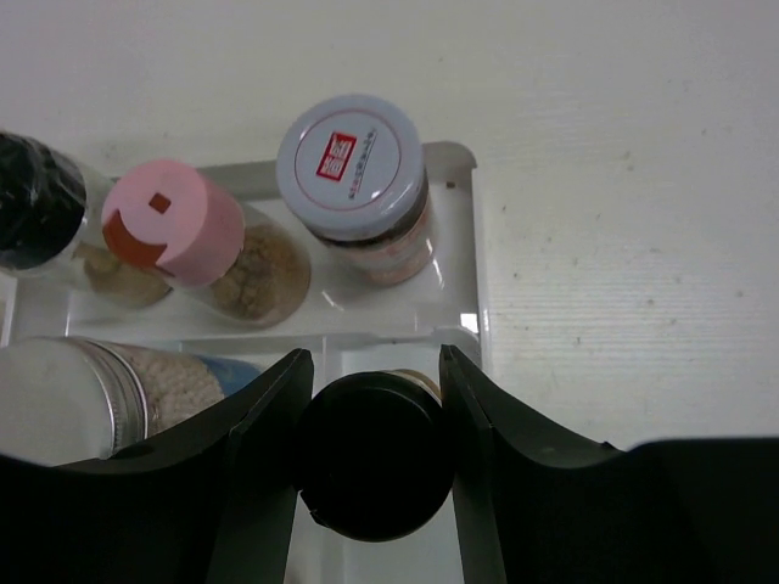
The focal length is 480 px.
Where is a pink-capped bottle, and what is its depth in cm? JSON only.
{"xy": [172, 222], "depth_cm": 18.6}
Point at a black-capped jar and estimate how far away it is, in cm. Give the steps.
Pixel: (371, 456)
Edge pixels: (374, 371), (374, 542)
Size in pixels = 542 − 371 = 171 px
Physical size ≈ 4.0 cm
Depth = focal length × physical size ÷ size in pixels = 480 × 4.0 ÷ 171 = 11.2 cm
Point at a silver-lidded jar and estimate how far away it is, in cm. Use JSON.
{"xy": [61, 394], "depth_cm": 12.7}
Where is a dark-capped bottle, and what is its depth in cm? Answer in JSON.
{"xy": [31, 201], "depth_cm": 19.8}
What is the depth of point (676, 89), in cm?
28.1
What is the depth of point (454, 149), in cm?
25.0
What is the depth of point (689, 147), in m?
0.272
